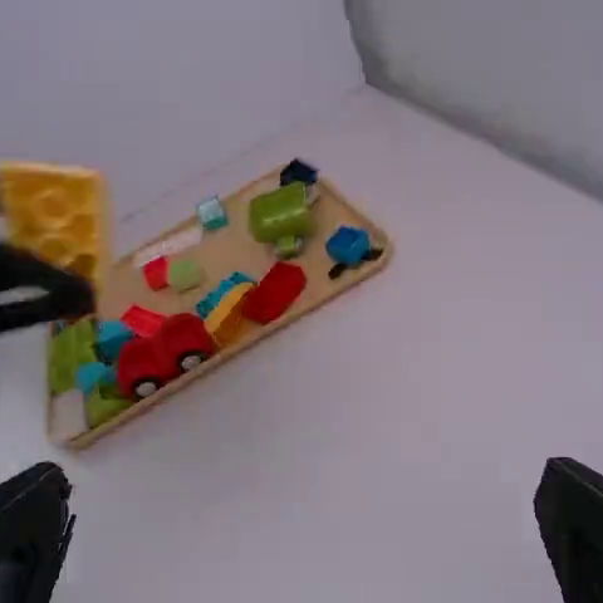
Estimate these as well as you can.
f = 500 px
In the wrist camera's image, what's the vertical gap between the yellow block located at (x=53, y=204) and the gripper's pointing direction? Answer in mm.
28 millimeters up
can u tell if the red car is left or right of gripper
left
Does reaching the yellow block located at (x=53, y=204) mean moving the hand left or right?
left
Depth to the red car, please. Answer in mm.
456 millimeters
